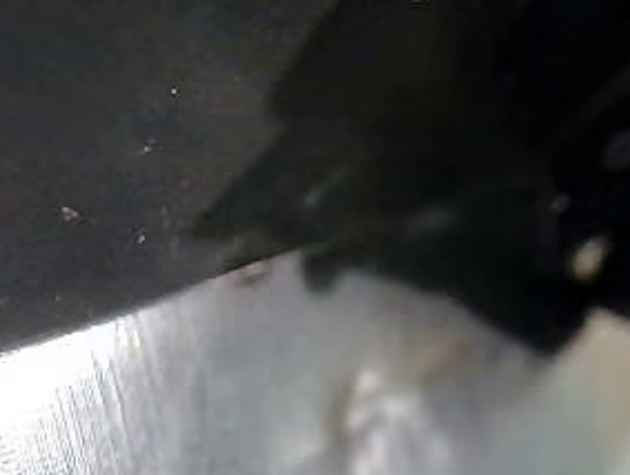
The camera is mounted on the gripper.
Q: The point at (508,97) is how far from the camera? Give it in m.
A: About 0.100 meters from the camera.
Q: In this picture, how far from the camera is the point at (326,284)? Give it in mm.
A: Roughly 101 millimeters.
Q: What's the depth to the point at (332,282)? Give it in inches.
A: The depth is 4.0 inches.
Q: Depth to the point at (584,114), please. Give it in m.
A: 0.113 meters or so.
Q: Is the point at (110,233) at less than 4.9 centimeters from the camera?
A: Nope.
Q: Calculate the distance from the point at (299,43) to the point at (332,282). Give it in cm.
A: About 3.8 centimeters, straight-line.
